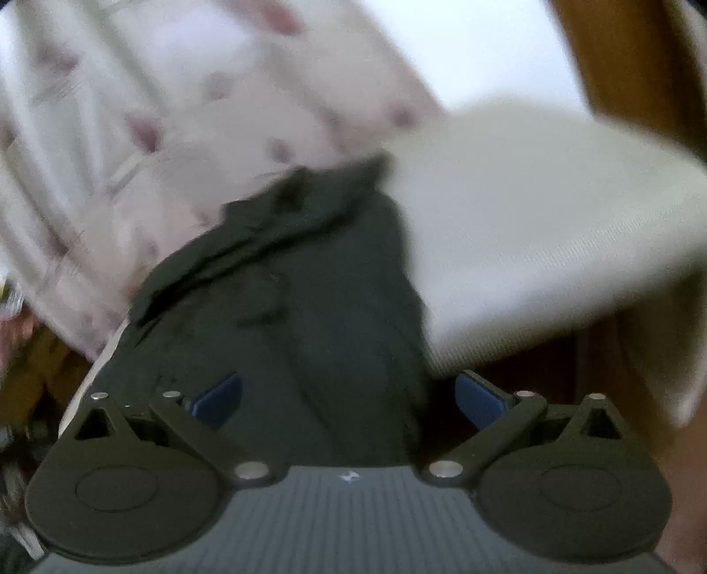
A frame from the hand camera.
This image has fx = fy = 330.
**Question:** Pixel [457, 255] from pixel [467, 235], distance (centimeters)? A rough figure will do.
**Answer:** 3 centimeters

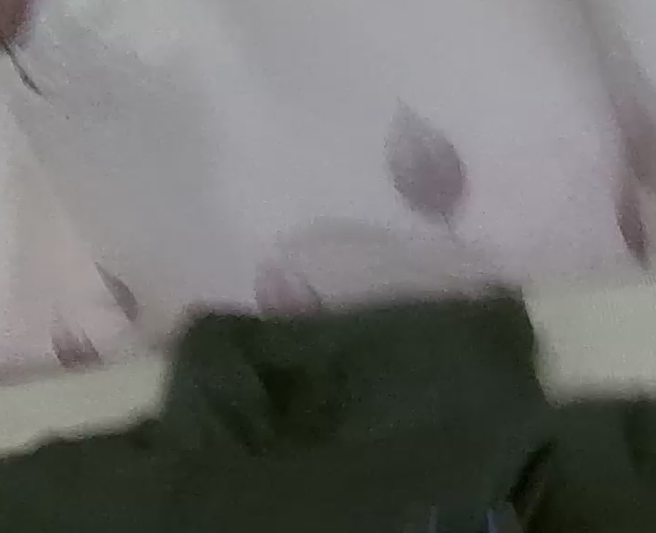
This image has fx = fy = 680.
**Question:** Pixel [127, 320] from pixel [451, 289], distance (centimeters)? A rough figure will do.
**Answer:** 31 centimeters

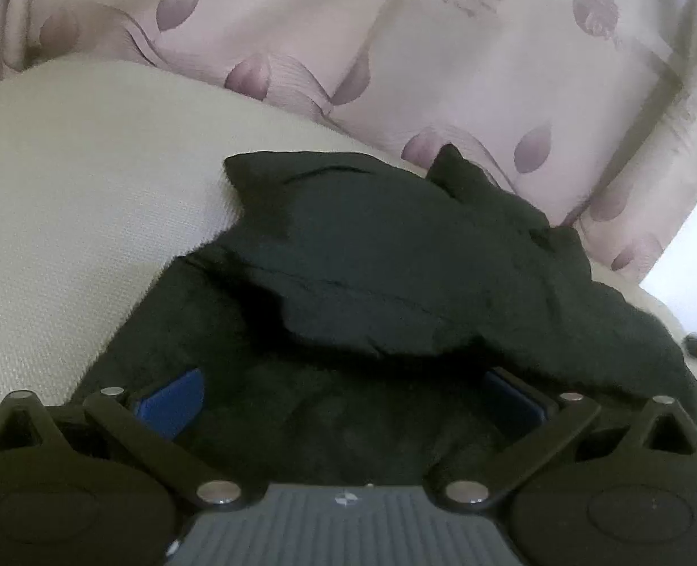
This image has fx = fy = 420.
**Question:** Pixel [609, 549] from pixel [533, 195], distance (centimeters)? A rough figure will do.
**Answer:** 63 centimeters

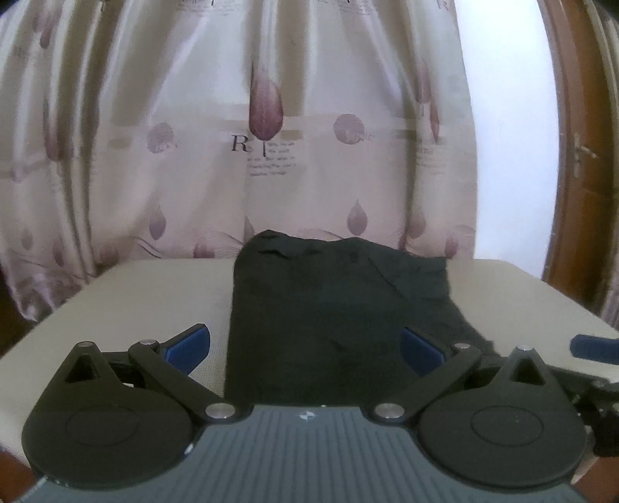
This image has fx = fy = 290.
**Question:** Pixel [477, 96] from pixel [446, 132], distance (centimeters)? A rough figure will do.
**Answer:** 20 centimeters

